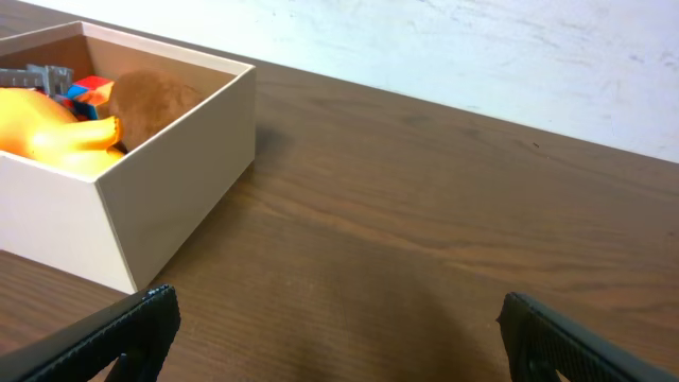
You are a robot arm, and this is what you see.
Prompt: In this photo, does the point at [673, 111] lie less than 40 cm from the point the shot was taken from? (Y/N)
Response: N

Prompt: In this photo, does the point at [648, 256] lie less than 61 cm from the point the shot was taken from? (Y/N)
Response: Y

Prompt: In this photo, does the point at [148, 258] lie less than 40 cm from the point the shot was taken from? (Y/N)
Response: Y

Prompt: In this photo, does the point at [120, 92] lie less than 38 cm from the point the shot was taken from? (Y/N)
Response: Y

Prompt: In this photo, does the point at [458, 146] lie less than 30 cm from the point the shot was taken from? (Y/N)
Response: N

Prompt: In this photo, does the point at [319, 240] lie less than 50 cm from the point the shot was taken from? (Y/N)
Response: Y

